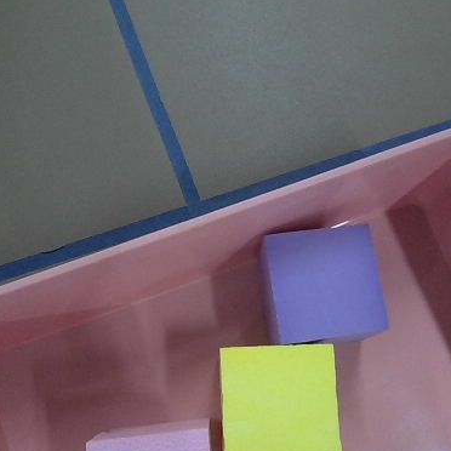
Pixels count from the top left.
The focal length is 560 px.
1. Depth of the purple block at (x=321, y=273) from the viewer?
308 millimeters
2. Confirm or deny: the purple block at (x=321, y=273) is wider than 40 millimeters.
yes
